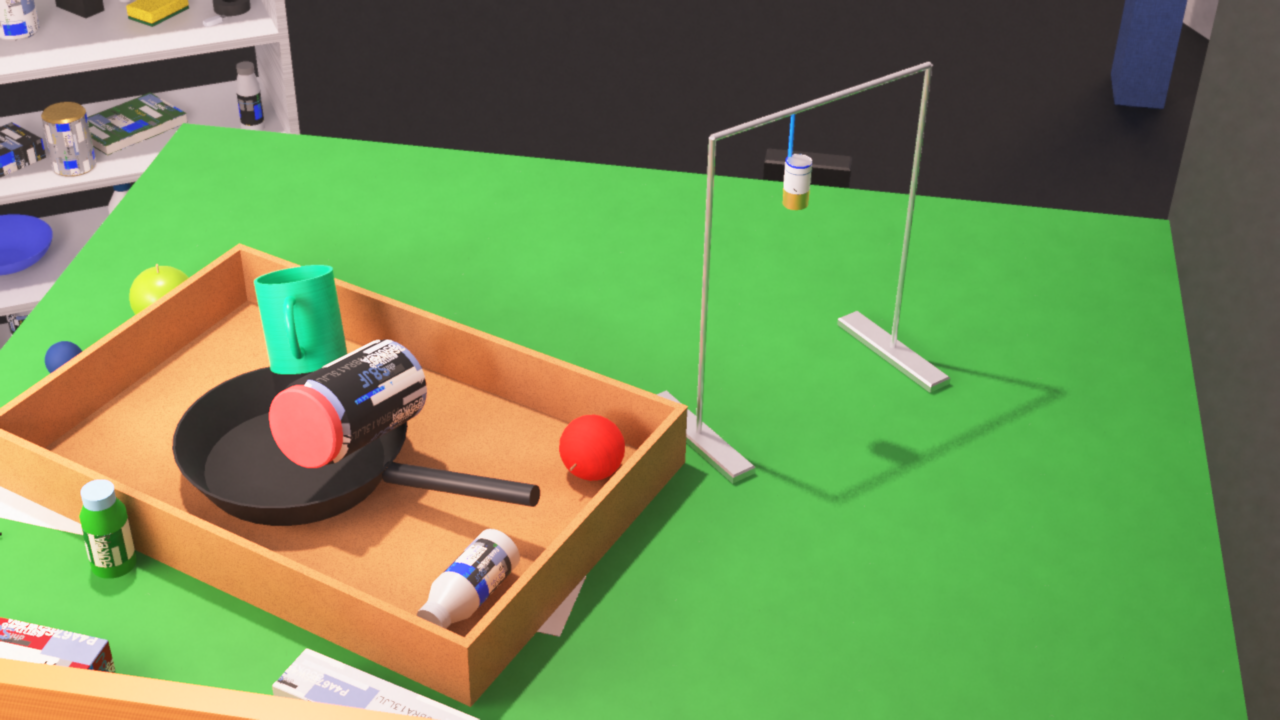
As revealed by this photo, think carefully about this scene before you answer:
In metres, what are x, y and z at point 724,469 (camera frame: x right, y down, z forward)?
(0.088, 0.115, 1.784)

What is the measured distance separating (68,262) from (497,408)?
5.158 ft

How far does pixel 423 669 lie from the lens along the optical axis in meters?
1.534

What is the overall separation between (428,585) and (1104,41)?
3.369 meters

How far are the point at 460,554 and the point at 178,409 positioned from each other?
0.397 meters

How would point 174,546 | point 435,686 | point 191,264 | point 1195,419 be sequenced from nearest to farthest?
point 435,686 < point 174,546 < point 1195,419 < point 191,264

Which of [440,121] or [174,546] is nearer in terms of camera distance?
[174,546]

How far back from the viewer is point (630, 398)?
70.36 inches

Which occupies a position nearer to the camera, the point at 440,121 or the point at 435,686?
the point at 435,686

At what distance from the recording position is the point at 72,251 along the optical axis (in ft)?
10.407

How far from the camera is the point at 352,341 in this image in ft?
6.459

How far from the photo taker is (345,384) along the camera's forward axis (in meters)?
1.662

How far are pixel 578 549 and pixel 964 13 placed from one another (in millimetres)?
3341

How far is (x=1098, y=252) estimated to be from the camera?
2156 millimetres

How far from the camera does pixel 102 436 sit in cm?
182.2

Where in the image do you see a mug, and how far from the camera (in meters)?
(300,318), 1.793 meters

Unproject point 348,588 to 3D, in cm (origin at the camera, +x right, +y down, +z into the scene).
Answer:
(-26.3, 20.6, 153.9)

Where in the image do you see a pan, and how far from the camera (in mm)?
(283, 490), 1750 mm

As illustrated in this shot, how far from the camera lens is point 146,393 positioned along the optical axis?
74.15 inches
